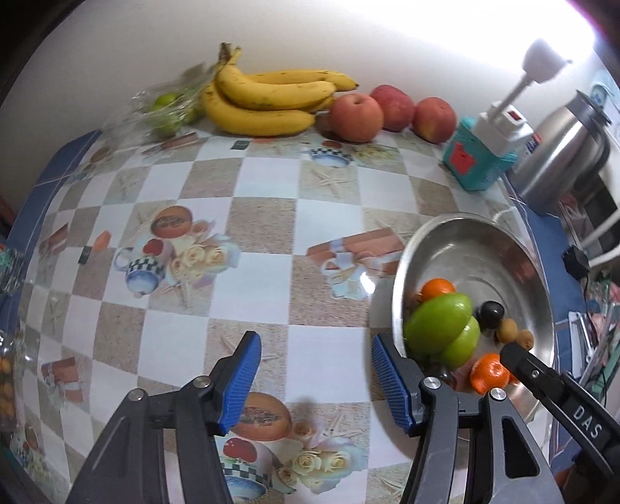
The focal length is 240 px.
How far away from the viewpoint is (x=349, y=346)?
7.21 inches

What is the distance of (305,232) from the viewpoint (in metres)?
0.218

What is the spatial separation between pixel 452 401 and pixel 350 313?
5.29 inches

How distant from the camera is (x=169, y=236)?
207 millimetres

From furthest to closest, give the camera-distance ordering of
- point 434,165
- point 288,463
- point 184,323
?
point 434,165 → point 184,323 → point 288,463

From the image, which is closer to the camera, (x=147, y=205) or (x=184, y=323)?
(x=184, y=323)

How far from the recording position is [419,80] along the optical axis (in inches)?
11.17

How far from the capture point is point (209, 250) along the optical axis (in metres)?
0.205

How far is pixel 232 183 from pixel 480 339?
30.7 centimetres

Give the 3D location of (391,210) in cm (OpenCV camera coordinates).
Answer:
(8.3, -6.7, 23.9)

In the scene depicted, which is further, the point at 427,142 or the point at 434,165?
the point at 427,142

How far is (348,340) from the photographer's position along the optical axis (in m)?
0.185

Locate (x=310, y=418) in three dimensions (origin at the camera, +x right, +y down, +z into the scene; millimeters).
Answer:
(-2, 111, 157)

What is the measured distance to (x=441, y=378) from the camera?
14.1 cm

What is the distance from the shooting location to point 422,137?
1.019 ft

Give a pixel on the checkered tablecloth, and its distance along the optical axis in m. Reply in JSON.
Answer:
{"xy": [252, 283], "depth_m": 0.196}

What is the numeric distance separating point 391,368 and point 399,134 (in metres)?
0.356

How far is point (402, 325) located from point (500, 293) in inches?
6.37
